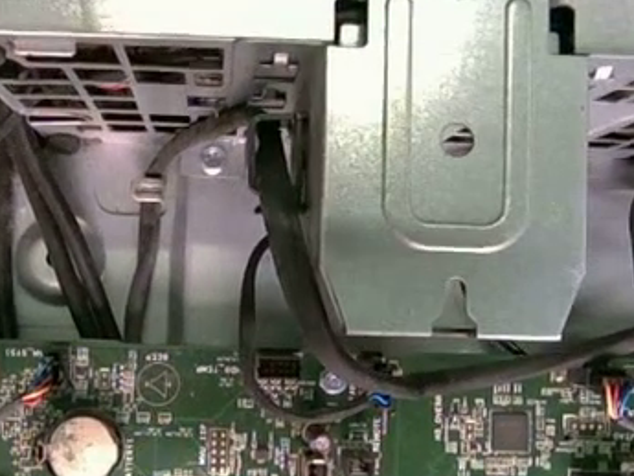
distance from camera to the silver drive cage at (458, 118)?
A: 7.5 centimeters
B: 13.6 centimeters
B
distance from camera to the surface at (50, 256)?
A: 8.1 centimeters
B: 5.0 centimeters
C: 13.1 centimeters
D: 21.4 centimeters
D
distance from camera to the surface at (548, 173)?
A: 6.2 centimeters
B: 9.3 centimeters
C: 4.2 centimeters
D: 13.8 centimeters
D
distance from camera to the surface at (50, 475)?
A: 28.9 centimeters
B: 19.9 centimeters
B
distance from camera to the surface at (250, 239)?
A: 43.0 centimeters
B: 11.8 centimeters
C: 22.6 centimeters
C
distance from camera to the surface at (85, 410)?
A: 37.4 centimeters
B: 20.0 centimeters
B
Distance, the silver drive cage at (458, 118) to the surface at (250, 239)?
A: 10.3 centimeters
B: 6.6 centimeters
A
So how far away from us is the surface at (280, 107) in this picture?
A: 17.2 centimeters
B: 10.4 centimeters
A
